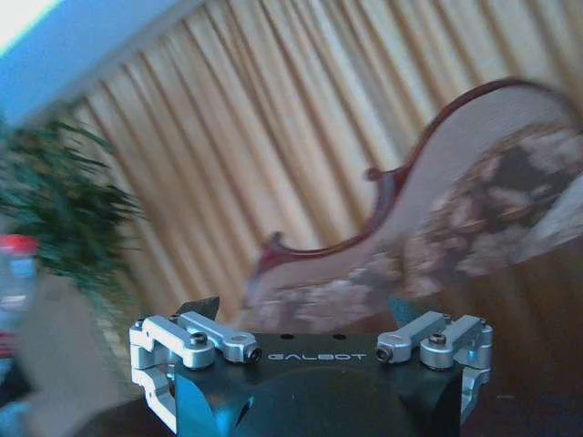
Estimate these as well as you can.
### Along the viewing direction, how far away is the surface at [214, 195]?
2393 mm.

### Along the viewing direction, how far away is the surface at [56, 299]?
2497 mm.

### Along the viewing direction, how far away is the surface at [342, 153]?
2138 mm.

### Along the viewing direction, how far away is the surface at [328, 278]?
1588 mm.

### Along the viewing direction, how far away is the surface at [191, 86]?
2297 mm.

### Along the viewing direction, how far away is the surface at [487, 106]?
1424 mm.

